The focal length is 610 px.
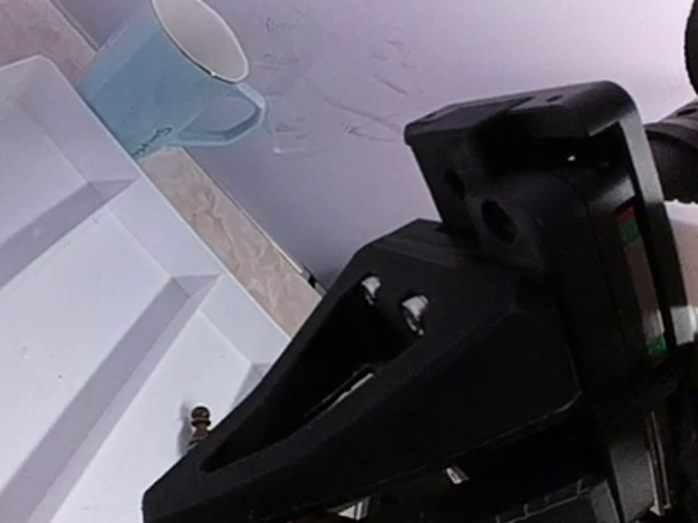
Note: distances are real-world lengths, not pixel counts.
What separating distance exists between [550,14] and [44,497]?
0.496m

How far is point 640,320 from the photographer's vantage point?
0.093 m

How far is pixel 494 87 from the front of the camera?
20.01 inches

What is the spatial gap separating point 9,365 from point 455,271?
239mm

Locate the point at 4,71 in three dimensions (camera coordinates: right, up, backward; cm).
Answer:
(-20.3, 11.2, -30.8)

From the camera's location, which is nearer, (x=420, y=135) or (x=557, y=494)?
(x=557, y=494)

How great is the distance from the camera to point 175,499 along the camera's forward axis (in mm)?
95

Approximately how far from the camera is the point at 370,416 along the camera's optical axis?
0.089 m

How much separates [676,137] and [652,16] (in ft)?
1.393

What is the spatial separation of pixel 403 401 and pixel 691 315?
0.054 m

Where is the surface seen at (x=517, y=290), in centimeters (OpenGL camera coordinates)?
(2.6, -0.5, -9.1)

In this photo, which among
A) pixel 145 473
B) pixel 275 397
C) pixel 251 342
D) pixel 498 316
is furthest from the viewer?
pixel 251 342

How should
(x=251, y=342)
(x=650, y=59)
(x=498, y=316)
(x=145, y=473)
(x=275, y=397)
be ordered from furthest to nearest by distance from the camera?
1. (x=650, y=59)
2. (x=251, y=342)
3. (x=145, y=473)
4. (x=275, y=397)
5. (x=498, y=316)

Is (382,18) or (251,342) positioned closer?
(251,342)

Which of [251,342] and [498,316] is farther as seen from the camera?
[251,342]

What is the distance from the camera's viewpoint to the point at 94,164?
35.9 cm

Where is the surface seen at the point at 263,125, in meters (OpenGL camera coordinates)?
(-0.079, 0.126, -0.551)

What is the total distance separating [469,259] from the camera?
0.108 meters

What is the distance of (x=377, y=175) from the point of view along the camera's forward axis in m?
0.566

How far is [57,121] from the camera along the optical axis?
0.350 metres

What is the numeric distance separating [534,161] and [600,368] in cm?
3.7

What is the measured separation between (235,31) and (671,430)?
0.497 meters

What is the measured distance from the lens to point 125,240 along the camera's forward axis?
0.368m
